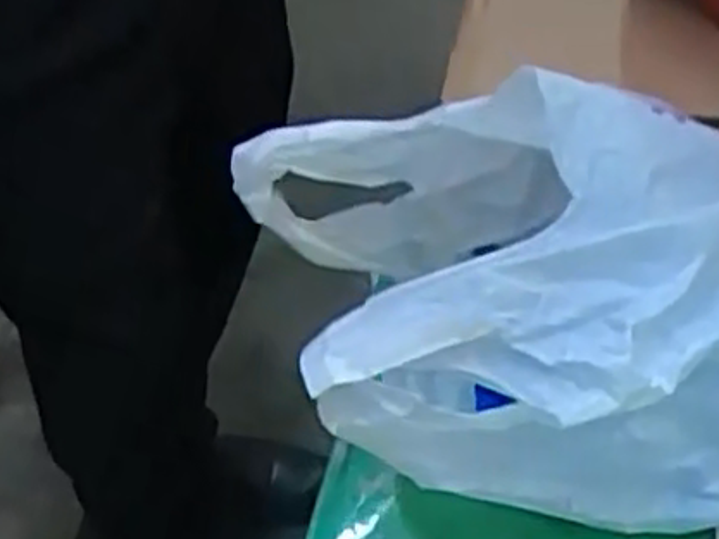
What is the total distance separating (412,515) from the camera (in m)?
0.439

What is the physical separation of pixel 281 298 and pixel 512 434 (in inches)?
44.46

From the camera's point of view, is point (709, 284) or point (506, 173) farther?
point (506, 173)

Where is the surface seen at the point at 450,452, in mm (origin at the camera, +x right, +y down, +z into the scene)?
(30, 59, 363)

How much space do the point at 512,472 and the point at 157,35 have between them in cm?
45.9

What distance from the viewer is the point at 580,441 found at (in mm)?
373

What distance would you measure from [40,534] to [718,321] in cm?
105.3

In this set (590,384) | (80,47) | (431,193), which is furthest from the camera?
(80,47)

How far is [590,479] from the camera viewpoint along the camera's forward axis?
1.267 ft

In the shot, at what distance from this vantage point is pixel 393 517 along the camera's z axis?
437mm

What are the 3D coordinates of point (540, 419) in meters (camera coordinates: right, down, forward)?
(0.057, 0.048, 0.355)

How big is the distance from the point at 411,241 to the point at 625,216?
14.3 cm

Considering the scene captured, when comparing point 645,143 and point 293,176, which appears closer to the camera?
point 645,143

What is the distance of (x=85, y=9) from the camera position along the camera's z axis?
0.701 metres

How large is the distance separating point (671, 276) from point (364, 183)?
5.20 inches

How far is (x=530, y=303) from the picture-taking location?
0.350m

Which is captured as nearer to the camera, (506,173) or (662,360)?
(662,360)

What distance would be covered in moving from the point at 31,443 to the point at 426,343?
113.5cm

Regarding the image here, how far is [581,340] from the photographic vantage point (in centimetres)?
35.0

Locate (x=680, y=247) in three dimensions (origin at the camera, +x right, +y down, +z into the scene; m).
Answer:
(0.104, -0.007, 0.364)

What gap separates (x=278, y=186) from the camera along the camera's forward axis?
41.7 centimetres

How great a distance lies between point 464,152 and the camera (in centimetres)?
46.4

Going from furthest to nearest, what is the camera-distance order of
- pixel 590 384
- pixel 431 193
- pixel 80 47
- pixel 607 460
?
pixel 80 47 > pixel 431 193 > pixel 607 460 > pixel 590 384
